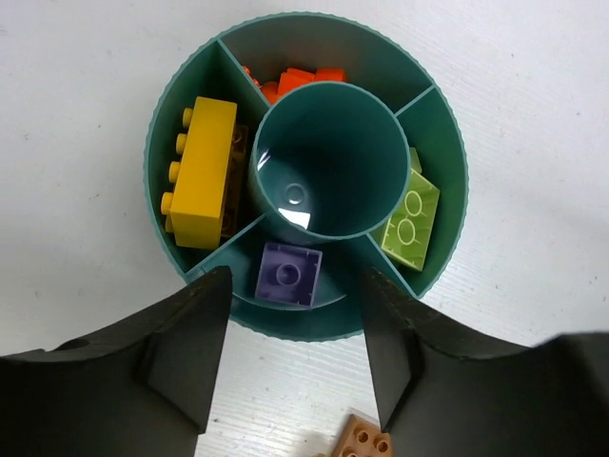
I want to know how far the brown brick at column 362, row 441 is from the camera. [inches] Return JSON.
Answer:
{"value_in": 10.0}
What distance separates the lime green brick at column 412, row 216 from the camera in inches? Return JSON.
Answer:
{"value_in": 7.5}
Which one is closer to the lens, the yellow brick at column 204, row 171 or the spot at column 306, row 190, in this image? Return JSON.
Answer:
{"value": "yellow brick at column 204, row 171"}
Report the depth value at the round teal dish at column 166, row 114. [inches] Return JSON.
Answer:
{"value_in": 6.3}
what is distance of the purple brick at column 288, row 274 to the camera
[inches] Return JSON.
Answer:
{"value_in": 7.1}
